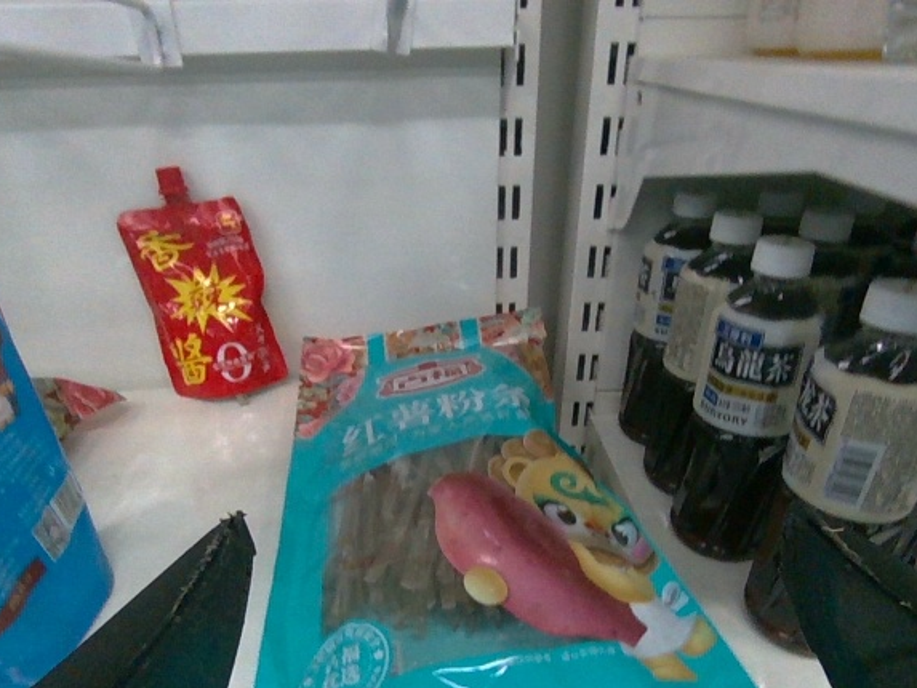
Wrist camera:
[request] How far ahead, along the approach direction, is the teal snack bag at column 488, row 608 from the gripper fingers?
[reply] approximately 118mm
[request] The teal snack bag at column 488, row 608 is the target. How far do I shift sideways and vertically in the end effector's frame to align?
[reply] right 7mm, then down 146mm
